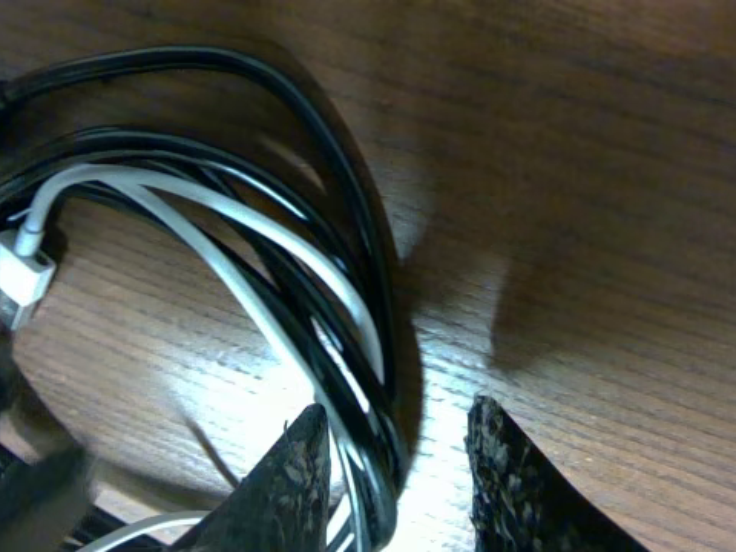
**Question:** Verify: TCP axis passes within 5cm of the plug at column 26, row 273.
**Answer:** No.

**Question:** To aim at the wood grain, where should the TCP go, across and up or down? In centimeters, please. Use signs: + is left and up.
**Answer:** -4.2, 5.5

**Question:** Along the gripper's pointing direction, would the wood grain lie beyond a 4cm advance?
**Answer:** No.

